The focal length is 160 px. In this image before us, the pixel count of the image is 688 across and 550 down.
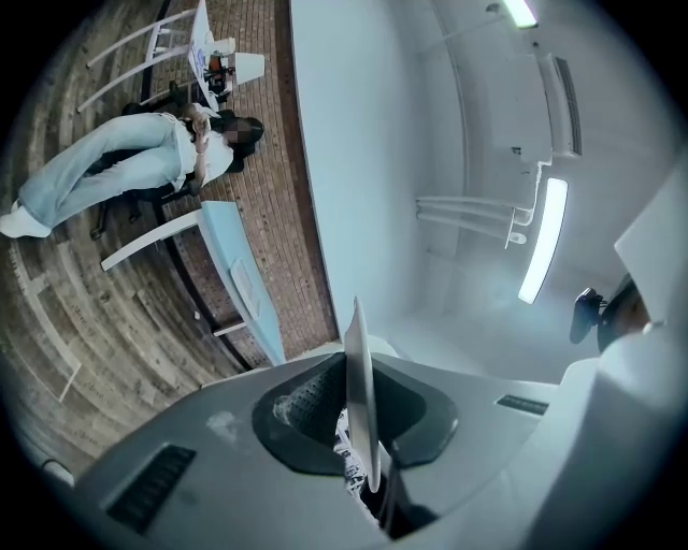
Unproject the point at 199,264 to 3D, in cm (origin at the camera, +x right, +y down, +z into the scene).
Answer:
(-137.2, -8.8, 120.8)

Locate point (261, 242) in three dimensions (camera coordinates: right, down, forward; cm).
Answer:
(-82.4, -31.1, 145.6)

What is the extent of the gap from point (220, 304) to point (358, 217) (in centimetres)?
172.3

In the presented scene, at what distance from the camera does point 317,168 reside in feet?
4.278

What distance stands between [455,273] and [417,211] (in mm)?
1103

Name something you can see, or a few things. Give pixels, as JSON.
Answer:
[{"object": "brim", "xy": [359, 376]}]

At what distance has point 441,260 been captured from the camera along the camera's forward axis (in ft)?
7.660

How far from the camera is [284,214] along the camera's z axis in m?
1.462

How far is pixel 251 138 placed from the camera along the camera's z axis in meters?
0.821

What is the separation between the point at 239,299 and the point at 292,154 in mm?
1352

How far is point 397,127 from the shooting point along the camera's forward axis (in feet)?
4.691

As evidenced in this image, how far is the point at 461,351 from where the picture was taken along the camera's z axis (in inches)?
82.42

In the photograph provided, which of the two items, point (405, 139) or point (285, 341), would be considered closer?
point (405, 139)

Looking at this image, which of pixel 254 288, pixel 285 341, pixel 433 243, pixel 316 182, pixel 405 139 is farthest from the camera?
pixel 433 243

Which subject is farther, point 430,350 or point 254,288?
point 430,350

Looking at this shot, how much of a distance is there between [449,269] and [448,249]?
30.6cm

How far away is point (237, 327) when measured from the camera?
1510 mm

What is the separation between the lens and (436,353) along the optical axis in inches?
84.46
